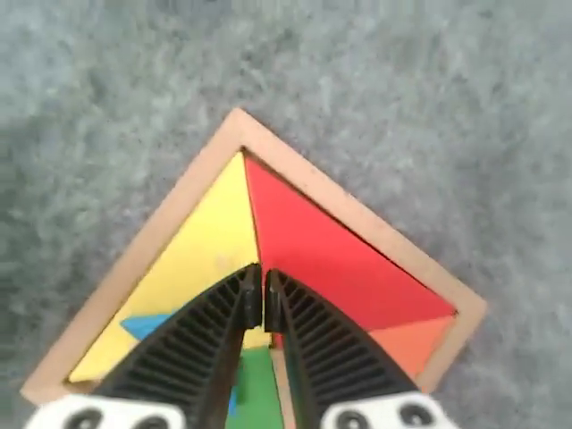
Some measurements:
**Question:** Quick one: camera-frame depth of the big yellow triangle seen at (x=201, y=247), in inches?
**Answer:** 5.9 inches.

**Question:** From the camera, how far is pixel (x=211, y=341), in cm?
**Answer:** 9.8 centimetres.

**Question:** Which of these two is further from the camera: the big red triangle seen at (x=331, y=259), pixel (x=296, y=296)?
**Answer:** The big red triangle seen at (x=331, y=259).

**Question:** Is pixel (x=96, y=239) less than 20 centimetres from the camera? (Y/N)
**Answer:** Y.

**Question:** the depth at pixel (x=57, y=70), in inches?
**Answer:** 5.9 inches.

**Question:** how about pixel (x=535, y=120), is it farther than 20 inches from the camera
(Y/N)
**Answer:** N.

